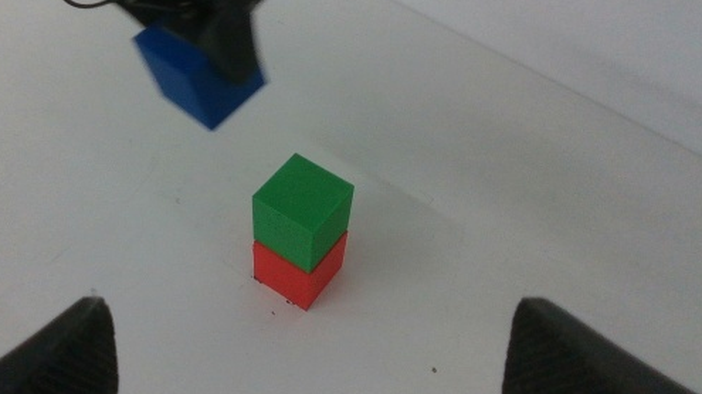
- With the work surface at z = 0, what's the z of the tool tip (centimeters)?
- The drop is 32.0 cm.
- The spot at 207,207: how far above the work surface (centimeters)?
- It's 0.0 cm up.
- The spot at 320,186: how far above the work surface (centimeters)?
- Its height is 10.6 cm.
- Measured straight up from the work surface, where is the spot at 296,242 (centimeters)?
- Its height is 8.3 cm.
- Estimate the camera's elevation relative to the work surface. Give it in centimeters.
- It's 43.2 cm up.
